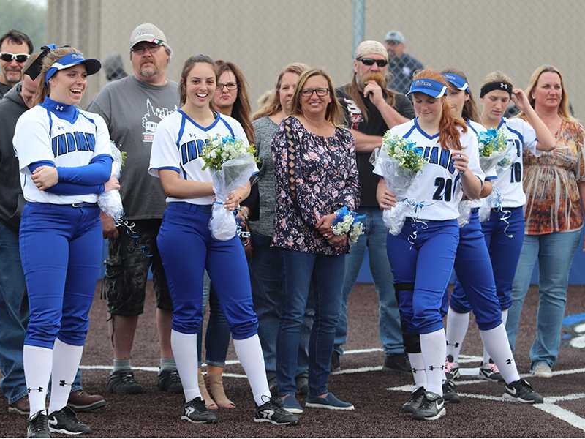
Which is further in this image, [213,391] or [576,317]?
[576,317]

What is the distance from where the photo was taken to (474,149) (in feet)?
42.4

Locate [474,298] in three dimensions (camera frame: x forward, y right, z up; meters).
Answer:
(13.29, 1.12, -0.48)

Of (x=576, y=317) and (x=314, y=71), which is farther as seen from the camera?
(x=576, y=317)

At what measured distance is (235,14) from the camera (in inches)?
1059

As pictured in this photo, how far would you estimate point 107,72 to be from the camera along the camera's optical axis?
2316cm

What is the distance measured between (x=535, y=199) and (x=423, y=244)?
3153 mm

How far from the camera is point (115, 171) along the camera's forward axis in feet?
39.1

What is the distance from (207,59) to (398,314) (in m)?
4.22

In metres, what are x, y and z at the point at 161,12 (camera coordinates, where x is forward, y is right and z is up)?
(27.02, -1.62, 2.57)

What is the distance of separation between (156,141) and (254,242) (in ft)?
7.08

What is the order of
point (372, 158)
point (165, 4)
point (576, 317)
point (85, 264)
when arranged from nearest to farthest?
point (85, 264) < point (372, 158) < point (576, 317) < point (165, 4)

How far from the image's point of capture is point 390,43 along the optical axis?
24677 millimetres

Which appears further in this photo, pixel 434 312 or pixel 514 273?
pixel 514 273

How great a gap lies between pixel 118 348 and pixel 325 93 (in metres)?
2.58

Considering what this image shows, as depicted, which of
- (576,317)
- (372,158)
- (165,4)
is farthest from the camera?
(165,4)

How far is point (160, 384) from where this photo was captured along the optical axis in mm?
14090

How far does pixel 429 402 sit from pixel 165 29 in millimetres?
15527

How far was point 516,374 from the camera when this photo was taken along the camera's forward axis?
44.1 ft

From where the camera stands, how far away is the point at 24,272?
11377mm

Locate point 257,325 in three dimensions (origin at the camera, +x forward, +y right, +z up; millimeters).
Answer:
(12085, -197, -588)

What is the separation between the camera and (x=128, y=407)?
1283 cm

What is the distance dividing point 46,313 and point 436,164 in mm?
2792
